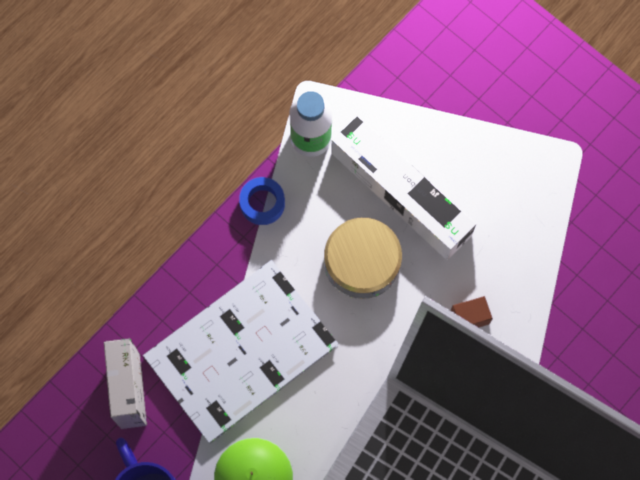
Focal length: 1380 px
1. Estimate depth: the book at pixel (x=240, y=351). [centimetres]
149 cm
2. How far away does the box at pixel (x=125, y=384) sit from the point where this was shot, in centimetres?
141 cm
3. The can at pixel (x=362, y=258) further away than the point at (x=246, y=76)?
no
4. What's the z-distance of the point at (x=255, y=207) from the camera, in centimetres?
155 cm
